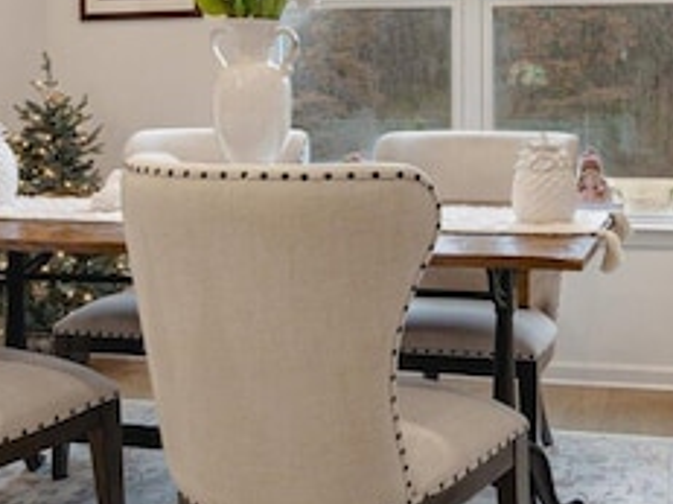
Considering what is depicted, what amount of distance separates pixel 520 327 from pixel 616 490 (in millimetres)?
627

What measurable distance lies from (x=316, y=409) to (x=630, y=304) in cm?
222

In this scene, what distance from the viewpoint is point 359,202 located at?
1380 mm

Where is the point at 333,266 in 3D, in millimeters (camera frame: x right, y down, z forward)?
(3, 17, 1418)

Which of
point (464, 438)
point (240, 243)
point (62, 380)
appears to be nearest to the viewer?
point (240, 243)

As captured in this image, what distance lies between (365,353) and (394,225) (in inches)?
8.3

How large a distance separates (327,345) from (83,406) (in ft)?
2.98

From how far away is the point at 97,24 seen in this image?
13.7 feet

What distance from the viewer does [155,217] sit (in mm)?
1514

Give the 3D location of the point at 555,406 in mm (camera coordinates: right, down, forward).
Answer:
(794, 552, 3321)

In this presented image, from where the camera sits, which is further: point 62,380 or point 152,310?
point 62,380

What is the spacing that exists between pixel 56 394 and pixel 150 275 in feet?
2.26

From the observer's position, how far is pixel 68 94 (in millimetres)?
4243

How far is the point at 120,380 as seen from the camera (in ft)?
13.2

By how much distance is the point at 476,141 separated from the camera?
270cm

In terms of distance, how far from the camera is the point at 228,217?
143 centimetres

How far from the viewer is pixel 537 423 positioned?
2.56 metres

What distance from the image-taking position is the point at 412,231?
1424 mm

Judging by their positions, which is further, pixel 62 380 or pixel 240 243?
pixel 62 380

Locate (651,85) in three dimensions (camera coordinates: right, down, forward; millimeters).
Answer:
(1214, -633, 3350)

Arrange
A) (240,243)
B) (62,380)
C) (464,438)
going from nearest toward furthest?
(240,243)
(464,438)
(62,380)

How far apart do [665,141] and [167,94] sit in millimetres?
2117
